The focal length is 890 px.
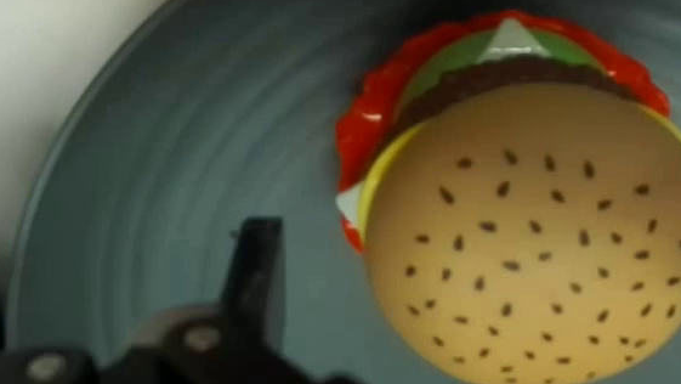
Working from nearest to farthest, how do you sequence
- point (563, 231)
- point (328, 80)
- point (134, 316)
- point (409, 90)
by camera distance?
point (563, 231), point (409, 90), point (328, 80), point (134, 316)

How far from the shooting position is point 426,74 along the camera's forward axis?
18.8cm

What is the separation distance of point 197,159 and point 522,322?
0.304 ft

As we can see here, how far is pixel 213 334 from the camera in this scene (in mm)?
117

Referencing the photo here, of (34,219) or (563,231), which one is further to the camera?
(34,219)

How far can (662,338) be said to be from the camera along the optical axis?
176mm

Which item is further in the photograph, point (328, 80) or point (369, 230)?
point (328, 80)

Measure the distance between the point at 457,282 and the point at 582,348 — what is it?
28 millimetres

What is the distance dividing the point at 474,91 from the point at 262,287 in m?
0.062

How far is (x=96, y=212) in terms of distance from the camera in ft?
0.692

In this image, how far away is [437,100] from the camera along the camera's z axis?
175mm

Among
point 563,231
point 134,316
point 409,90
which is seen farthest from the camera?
point 134,316

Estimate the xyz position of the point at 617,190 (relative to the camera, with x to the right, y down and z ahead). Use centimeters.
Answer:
(4.9, 0.0, 15.7)

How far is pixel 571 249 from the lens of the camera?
0.522 ft

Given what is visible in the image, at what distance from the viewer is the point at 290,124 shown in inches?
8.65

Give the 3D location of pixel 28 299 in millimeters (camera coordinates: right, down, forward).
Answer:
(-72, 25, 208)

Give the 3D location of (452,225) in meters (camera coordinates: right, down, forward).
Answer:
(0.020, 0.006, 0.162)

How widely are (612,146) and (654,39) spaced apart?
0.207ft

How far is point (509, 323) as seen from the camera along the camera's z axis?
16.6 centimetres

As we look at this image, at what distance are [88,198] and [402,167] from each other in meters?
0.079

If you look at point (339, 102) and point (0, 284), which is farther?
point (0, 284)

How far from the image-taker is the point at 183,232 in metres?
0.230
